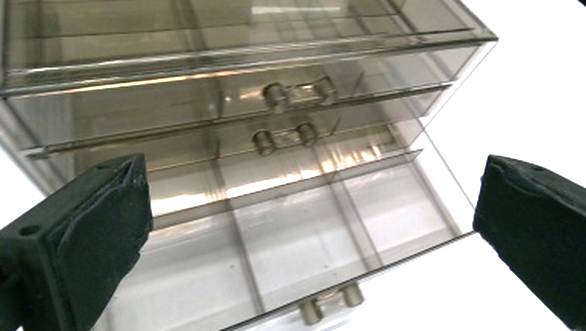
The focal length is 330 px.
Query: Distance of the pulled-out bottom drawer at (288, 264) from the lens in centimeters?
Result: 19.5
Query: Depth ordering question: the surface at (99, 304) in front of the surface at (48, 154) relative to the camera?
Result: yes
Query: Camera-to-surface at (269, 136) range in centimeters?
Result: 17.4
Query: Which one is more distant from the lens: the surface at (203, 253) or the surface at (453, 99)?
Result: surface at (453, 99)
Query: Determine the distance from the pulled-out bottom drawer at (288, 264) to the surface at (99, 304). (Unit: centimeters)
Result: 13.5
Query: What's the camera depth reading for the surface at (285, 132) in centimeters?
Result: 17.9
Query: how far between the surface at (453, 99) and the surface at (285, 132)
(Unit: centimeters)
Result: 20.4
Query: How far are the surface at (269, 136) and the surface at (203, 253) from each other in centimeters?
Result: 7.6
